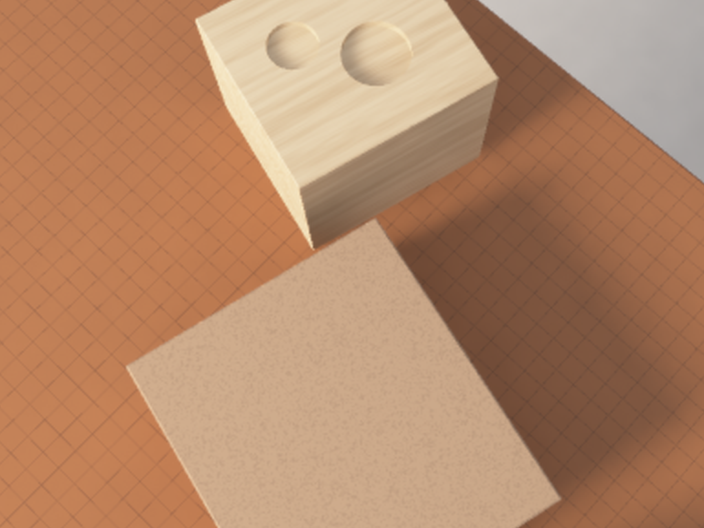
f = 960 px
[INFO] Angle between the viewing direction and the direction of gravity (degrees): 17
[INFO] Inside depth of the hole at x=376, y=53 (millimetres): 4
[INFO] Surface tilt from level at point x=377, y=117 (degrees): 0
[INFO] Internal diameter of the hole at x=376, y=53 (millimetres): 27
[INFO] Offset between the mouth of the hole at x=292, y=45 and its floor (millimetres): 3
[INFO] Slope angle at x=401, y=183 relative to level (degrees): 90
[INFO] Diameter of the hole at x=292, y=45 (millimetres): 21
